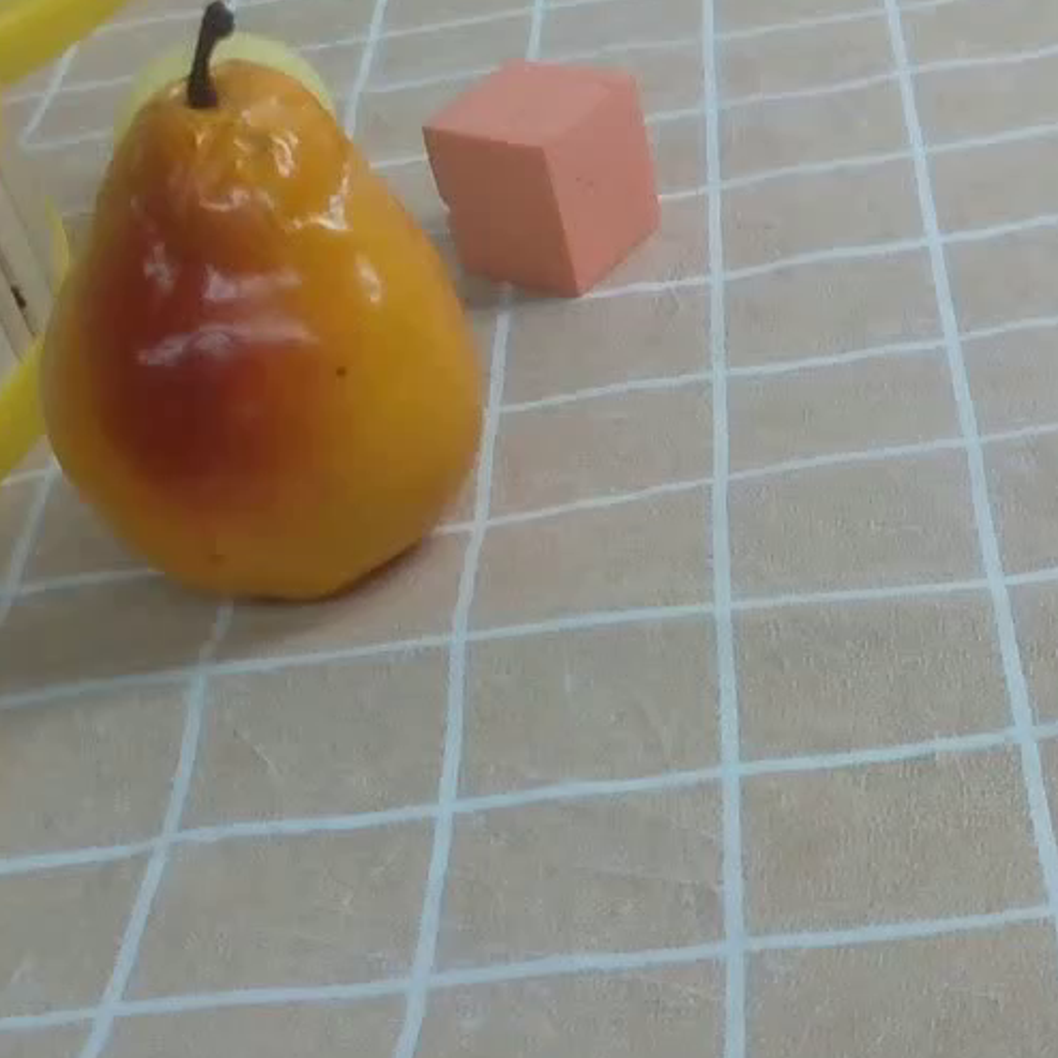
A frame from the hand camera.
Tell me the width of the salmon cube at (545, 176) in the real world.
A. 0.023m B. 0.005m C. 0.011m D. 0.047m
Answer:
D.
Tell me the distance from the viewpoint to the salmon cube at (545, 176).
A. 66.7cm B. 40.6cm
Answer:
B.
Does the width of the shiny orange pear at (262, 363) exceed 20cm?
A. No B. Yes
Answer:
A.
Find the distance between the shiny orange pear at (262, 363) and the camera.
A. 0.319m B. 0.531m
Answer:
A.
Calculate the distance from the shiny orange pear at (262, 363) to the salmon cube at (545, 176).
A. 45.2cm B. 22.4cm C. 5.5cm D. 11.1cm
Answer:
D.
